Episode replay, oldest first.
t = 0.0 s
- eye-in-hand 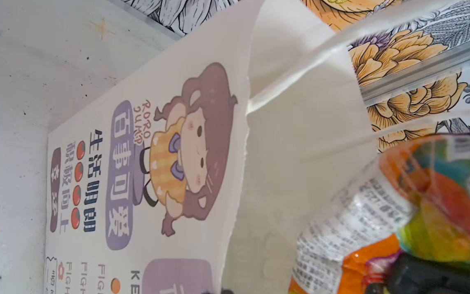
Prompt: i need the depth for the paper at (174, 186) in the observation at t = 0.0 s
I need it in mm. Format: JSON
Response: {"answer_mm": 119}

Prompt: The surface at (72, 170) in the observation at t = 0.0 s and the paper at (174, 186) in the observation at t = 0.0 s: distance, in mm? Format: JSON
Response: {"answer_mm": 139}

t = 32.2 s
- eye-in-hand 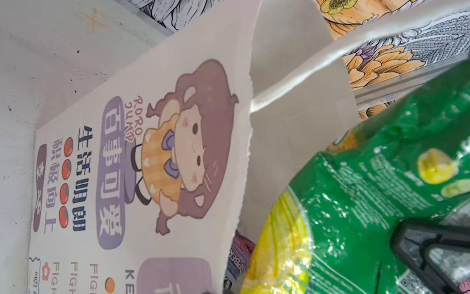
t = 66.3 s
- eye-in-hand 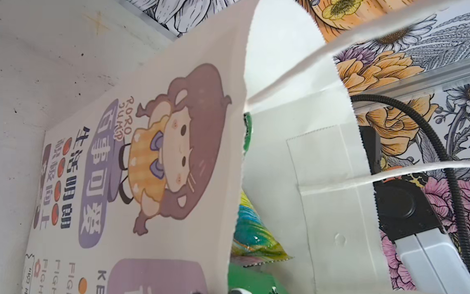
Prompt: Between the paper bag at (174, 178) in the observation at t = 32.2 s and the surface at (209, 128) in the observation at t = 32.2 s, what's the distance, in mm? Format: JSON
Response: {"answer_mm": 27}

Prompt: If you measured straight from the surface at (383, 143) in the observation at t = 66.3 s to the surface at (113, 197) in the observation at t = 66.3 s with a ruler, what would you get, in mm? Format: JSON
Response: {"answer_mm": 742}

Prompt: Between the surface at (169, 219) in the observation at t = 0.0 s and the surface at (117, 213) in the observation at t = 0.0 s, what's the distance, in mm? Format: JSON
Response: {"answer_mm": 50}

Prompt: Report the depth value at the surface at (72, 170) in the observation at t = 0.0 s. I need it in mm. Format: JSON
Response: {"answer_mm": 212}

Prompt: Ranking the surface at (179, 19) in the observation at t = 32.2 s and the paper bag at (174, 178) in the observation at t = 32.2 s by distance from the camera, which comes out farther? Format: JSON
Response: {"answer": "surface at (179, 19) in the observation at t = 32.2 s"}

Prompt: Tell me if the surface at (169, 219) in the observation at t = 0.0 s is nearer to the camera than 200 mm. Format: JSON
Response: {"answer": true}

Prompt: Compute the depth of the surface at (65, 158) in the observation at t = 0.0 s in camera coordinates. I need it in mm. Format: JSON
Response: {"answer_mm": 231}

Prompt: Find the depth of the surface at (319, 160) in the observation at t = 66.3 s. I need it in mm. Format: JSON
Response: {"answer_mm": 229}

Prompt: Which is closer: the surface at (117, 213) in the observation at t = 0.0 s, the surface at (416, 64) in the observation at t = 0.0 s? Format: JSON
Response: {"answer": "surface at (117, 213) in the observation at t = 0.0 s"}

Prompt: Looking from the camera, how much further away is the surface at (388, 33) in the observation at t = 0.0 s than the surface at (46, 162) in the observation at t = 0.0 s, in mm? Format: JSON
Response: {"answer_mm": 301}

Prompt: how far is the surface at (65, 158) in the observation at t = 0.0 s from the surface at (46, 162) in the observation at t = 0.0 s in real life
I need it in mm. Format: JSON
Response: {"answer_mm": 73}

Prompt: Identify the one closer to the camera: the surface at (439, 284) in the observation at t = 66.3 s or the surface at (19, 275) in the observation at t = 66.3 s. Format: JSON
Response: {"answer": "surface at (19, 275) in the observation at t = 66.3 s"}

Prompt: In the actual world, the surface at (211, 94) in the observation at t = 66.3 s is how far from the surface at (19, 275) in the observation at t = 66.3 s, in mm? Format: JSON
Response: {"answer_mm": 262}

